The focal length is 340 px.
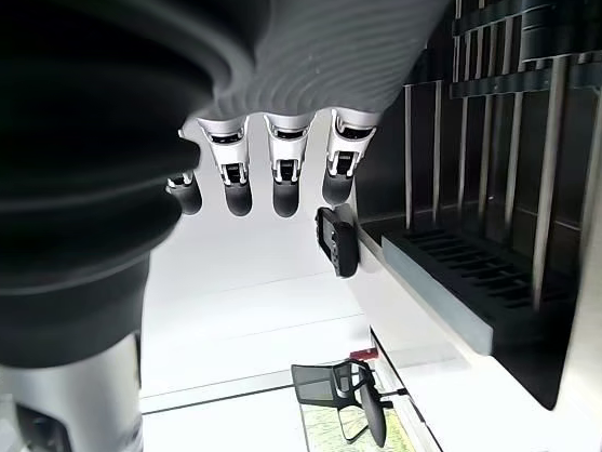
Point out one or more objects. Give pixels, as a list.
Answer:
- rack (473, 283)

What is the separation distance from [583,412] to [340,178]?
6.03 inches

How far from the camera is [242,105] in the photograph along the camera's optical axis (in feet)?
0.316

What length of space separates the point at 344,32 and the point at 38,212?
0.237 feet

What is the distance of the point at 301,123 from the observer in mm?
132

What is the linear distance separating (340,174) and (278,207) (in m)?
0.044

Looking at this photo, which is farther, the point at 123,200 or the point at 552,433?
the point at 552,433

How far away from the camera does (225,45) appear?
6.4cm

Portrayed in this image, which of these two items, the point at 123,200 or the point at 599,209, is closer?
the point at 123,200

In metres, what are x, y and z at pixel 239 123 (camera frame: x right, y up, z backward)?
(-0.028, 0.045, -0.153)

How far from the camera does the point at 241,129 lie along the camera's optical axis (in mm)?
161

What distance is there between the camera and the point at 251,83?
8.7 centimetres

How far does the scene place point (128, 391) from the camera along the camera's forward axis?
6.9cm

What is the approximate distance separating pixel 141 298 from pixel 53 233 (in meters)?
0.024

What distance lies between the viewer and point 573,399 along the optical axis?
0.163 metres

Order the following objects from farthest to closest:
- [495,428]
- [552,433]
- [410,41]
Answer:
[495,428] → [552,433] → [410,41]

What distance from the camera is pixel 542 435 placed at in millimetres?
188

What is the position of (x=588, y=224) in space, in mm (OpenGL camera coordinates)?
(99, 0, -127)
